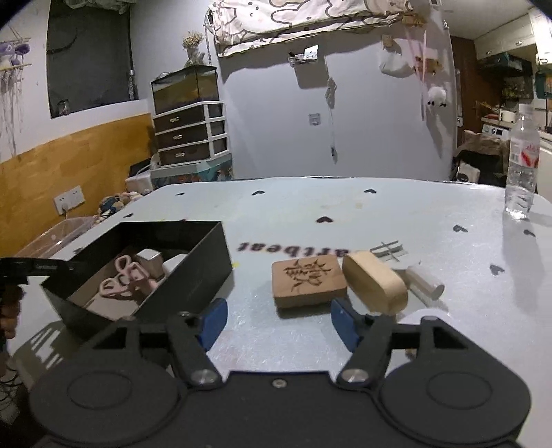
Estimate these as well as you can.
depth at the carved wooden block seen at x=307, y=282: 25.6 centimetres
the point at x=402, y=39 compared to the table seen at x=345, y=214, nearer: The table seen at x=345, y=214
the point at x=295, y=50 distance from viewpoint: 93.8 centimetres
